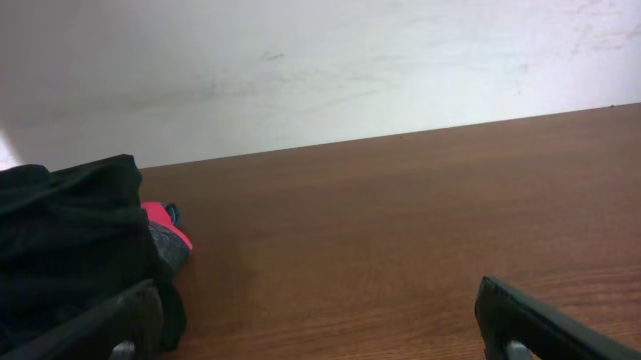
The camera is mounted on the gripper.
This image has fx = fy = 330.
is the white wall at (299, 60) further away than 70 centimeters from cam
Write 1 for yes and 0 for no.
0

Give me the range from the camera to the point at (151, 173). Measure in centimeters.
Around 60.1 centimeters.

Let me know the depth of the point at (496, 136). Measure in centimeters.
The depth is 57.4 centimeters.

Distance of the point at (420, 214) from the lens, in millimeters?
I'd say 402 millimeters.

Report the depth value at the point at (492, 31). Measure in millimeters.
Roughly 555 millimeters from the viewpoint.

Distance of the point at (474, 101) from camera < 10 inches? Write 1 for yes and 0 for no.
0

